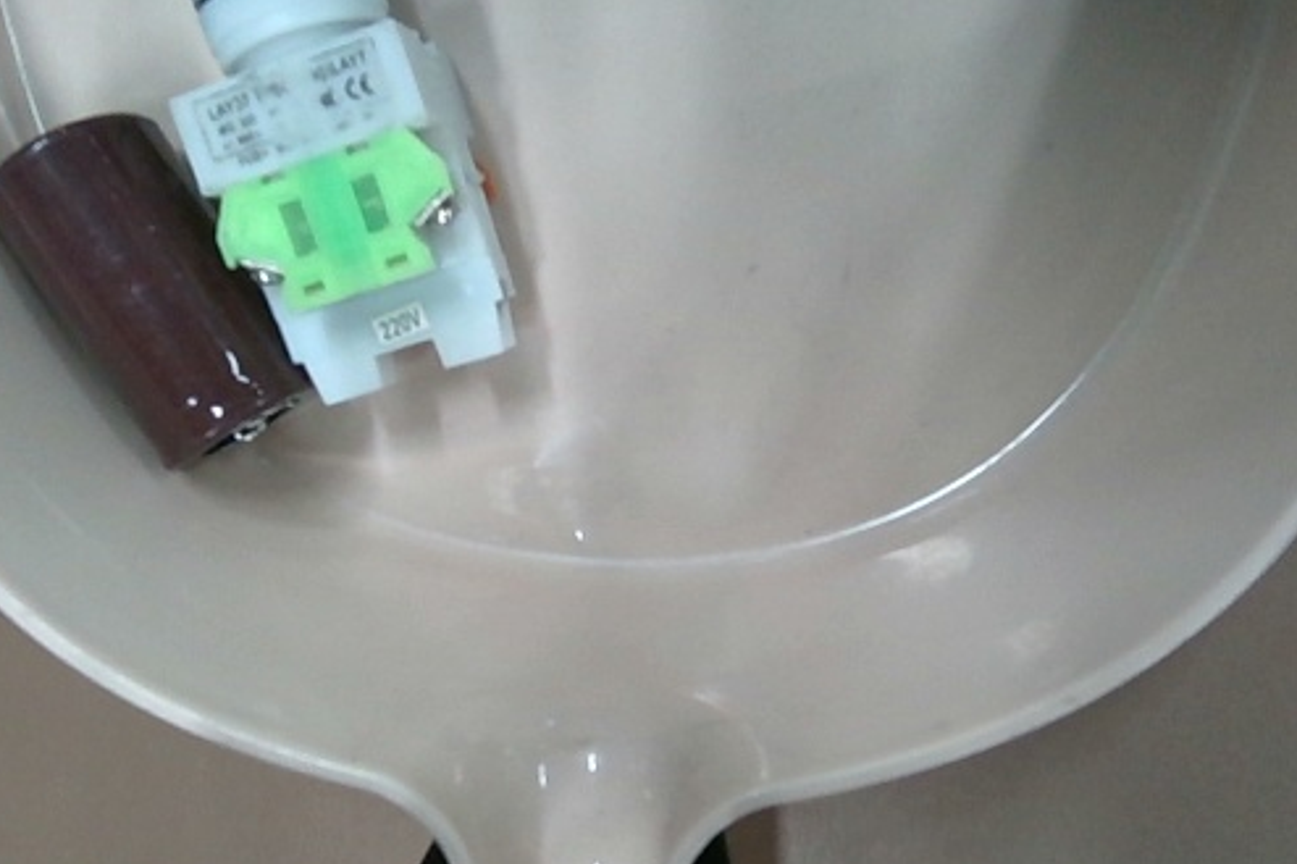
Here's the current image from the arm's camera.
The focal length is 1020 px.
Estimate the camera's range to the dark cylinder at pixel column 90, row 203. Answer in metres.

Approximately 0.150 m

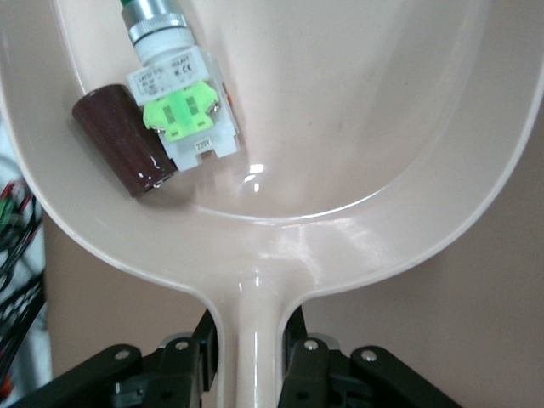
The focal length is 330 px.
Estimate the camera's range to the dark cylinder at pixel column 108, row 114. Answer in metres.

Approximately 0.153 m

